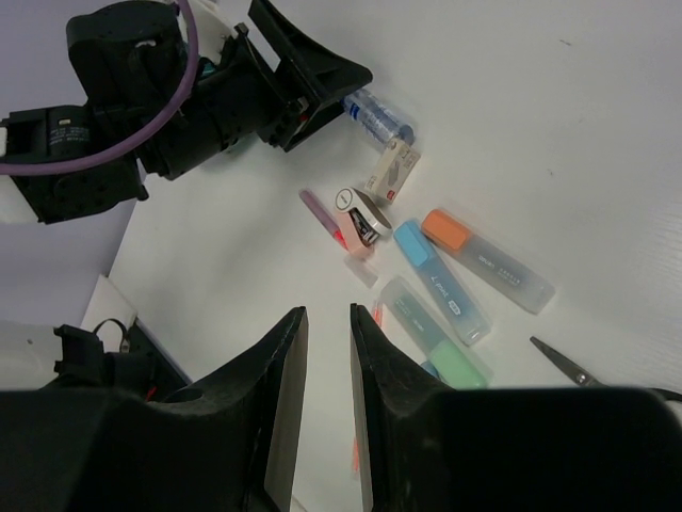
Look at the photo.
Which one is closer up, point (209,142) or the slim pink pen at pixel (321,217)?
point (209,142)
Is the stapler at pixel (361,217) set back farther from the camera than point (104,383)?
no
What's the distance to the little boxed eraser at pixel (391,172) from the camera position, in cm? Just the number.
37.5
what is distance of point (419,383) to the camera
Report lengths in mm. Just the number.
80
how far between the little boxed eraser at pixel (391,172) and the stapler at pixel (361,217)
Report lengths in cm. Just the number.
4.9
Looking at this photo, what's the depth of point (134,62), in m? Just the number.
0.258
